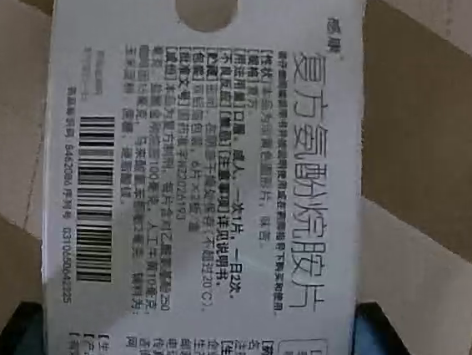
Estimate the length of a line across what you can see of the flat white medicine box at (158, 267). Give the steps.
Real span ≈ 7.6 cm
Edge pixels: (43, 264), (358, 273)
Apparent span = √((358 - 43)² + (273 - 264)²) = 315 px
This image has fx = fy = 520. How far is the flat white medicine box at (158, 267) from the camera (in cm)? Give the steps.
Depth = focal length · real span / apparent span = 520 · 7.6 / 315 = 12.5 cm
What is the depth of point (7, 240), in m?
0.139
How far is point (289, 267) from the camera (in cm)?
12.0
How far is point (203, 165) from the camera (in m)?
0.121
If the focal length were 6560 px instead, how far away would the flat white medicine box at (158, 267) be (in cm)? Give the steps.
Depth = focal length · real span / apparent span = 6560 · 7.6 / 315 = 158.3 cm
